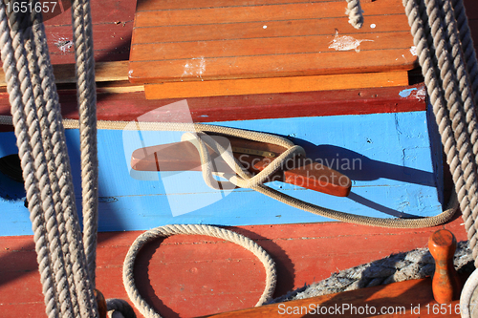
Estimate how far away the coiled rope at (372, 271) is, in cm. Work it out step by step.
Opposite edges: (273, 298), (473, 265)
Real size ≈ 25.6 cm
Size in pixels = √((473 - 273)² + (298 - 265)²) = 203 px
Focal length ≈ 2050 px
Distance = focal length · real size / size in pixels = 2050 · 25.6 / 203 = 258.5 cm
